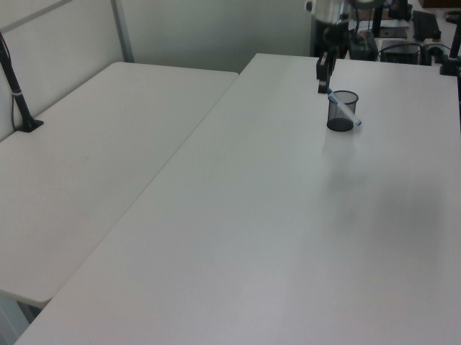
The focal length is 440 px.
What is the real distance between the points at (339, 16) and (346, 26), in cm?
3.7
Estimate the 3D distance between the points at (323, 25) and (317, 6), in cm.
4.5
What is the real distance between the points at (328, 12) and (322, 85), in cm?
18.4
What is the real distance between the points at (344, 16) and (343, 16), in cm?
0.5
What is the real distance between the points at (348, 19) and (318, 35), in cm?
7.7
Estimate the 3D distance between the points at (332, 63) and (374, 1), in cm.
22.1
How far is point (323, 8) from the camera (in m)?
0.982
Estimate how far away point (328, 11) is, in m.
0.980
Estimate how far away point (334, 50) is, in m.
1.072
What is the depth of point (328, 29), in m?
1.013
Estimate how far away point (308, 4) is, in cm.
105.2
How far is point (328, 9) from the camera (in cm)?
97.8
